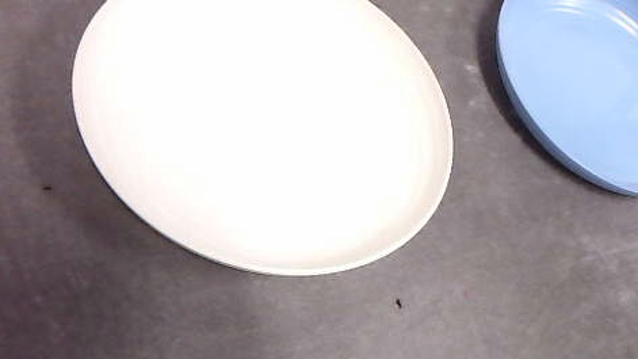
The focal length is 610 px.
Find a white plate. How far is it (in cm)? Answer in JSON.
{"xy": [258, 109], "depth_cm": 35.3}
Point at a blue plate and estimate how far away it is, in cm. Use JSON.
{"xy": [610, 75], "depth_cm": 48.9}
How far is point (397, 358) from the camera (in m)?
0.328
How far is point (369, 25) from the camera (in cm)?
39.6
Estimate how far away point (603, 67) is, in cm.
49.0
